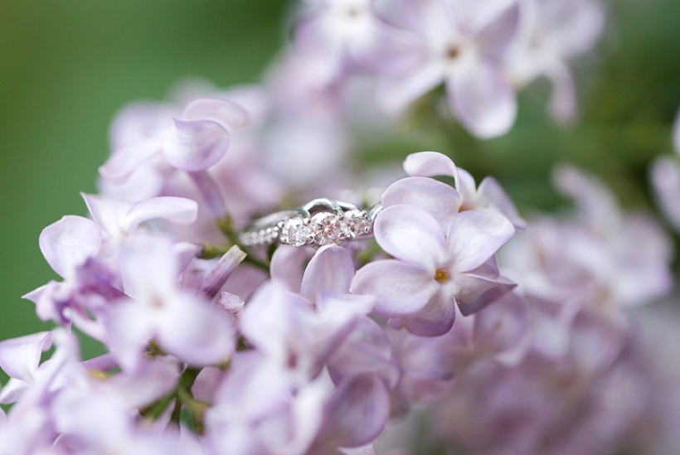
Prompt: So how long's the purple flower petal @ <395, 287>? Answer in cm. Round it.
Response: around 1 cm

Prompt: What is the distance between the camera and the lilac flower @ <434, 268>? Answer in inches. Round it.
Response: around 5 in

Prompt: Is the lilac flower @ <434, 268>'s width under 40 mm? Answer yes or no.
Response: yes

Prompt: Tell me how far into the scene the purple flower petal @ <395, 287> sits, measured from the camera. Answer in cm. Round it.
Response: around 13 cm

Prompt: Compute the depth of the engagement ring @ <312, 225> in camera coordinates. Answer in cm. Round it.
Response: around 14 cm

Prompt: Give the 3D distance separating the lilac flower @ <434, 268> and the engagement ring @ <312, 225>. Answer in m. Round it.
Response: around 0.02 m

